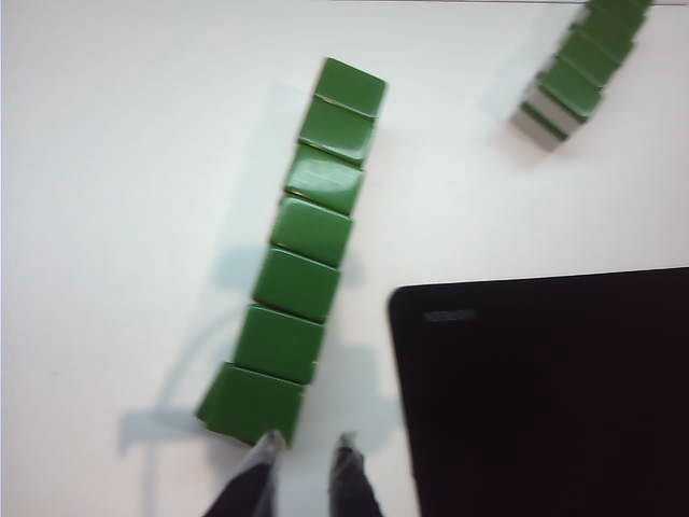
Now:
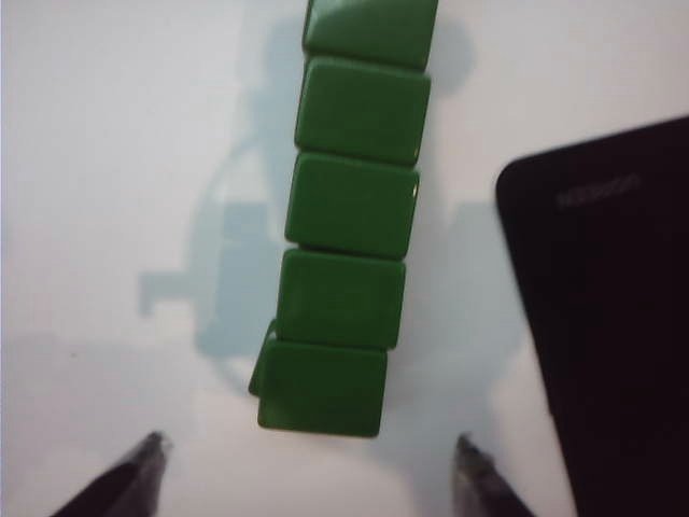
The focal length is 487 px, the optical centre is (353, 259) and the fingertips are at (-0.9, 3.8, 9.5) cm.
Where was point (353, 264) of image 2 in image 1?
[291, 320]
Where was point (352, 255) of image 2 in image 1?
[291, 315]
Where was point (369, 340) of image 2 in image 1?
[293, 374]
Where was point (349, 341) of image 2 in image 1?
[279, 373]
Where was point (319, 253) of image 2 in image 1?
[270, 310]
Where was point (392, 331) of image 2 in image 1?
[309, 370]
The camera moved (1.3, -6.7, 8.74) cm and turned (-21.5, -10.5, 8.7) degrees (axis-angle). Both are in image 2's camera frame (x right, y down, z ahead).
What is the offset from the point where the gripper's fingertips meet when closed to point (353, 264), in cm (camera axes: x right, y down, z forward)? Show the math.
Match in image 1: (291, 320)
Lens distortion: small
With the camera's turn undone = (291, 320) rotated by (21.5, 10.5, -8.7) degrees = (377, 137)
Shift in y = 137 − 264 = -127 px
Pixels from centre = 137 − 259 = -122 px
Depth = (focal length × move down − pixels from centre × move ahead) ÷ shift = (487 × (-6.7) − (-122) × 8.74) ÷ (-127) = (-3262.9 − (-1066.28)) ÷ (-127) = -2196.62 ÷ (-127) = 17.3 cm
Right of the camera = (x − centre x) × depth ÷ focal length = (353 − 353) × 17.3 ÷ 487 = 0.0 cm
Down from the camera = (y − centre y) × depth ÷ focal length = (264 − 259) × 17.3 ÷ 487 = 0.2 cm
Offset = (right, down, depth) − fingertips = (0.0, 0.2, 17.3) − (-0.9, 3.8, 9.5) = (0.9, -3.6, 7.8) cm
Between the fingers? no
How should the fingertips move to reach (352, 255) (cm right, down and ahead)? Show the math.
Match in image 1: (291, 315)
Lens distortion: small
With the camera's turn undone = (291, 315) rotated by (21.5, 10.5, -8.7) degrees = (376, 132)
Shift in y = 132 − 255 = -123 px
Pixels from centre = 132 − 259 = -127 px
Depth = (focal length × move down − pixels from centre × move ahead) ÷ shift = (487 × (-6.7) − (-127) × 8.74) ÷ (-123) = (-3262.9 − (-1109.98)) ÷ (-123) = -2152.92 ÷ (-123) = 17.5 cm
Right of the camera = (x − centre x) × depth ÷ focal length = (352 − 353) × 17.5 ÷ 487 = 0.0 cm
Down from the camera = (y − centre y) × depth ÷ focal length = (255 − 259) × 17.5 ÷ 487 = -0.1 cm
Offset = (right, down, depth) − fingertips = (0.0, -0.1, 17.5) − (-0.9, 3.8, 9.5) = (0.9, -3.9, 8.0) cm
Between the fingers? no
